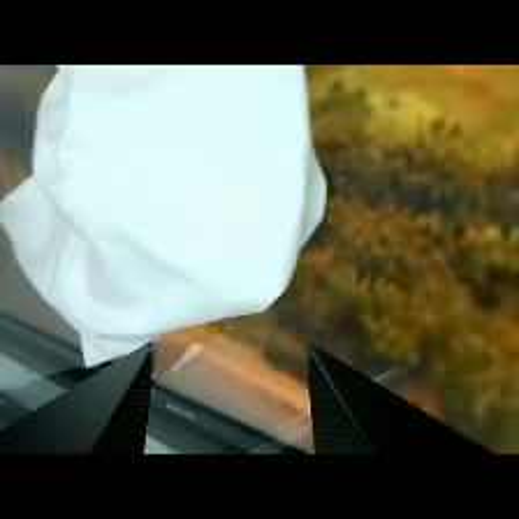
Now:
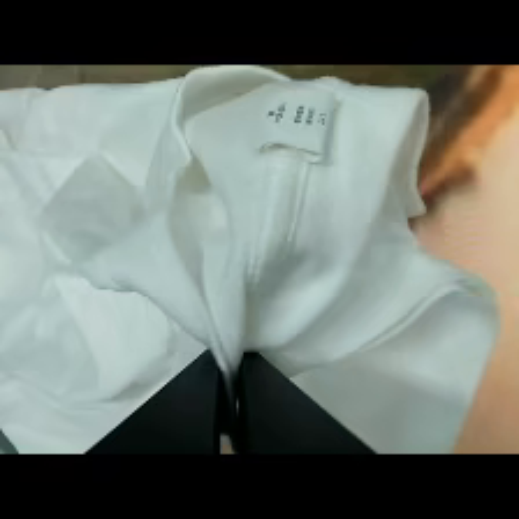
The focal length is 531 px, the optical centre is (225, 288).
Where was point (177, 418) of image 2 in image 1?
on the gripper
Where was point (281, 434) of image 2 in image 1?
on the gripper
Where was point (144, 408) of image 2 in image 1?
on the gripper
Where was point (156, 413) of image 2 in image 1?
on the gripper
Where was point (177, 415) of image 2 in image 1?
on the gripper
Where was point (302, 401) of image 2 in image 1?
on the gripper
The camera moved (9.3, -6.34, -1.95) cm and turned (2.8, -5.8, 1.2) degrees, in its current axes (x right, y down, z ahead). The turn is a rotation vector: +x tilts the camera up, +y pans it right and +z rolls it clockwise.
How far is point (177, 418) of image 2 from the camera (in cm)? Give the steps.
Same point in image 1: it moves with the camera, so can't triangulate
Depth ≈ 13.7 cm
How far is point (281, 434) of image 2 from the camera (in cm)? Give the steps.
Same point in image 1: it moves with the camera, so can't triangulate
Depth ≈ 13.0 cm
